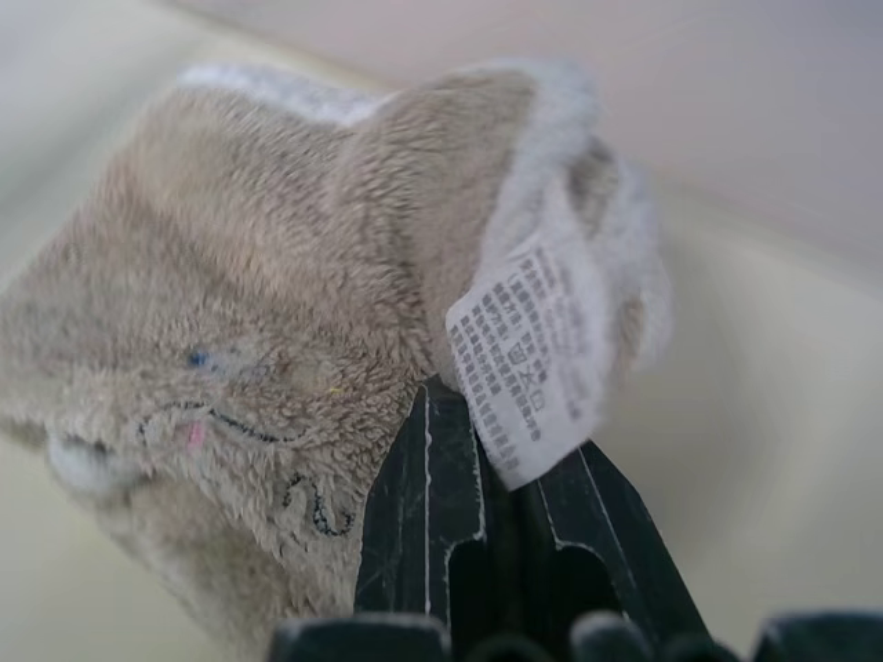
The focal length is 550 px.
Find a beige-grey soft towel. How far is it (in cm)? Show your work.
Position in the image: (222, 338)
Opposite edges: (77, 501), (584, 75)
Size in the image = sqrt((584 - 77)^2 + (501 - 75)^2) = 662 px
Physical size ≈ 12.0 cm
Depth = focal length * physical size / size in the image = 550 * 12.0 / 662 = 10.0 cm
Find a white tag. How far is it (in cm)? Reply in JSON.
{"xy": [529, 330], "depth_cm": 6.9}
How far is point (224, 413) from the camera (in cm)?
9.8
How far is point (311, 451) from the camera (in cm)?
9.5
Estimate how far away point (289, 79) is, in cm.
13.1
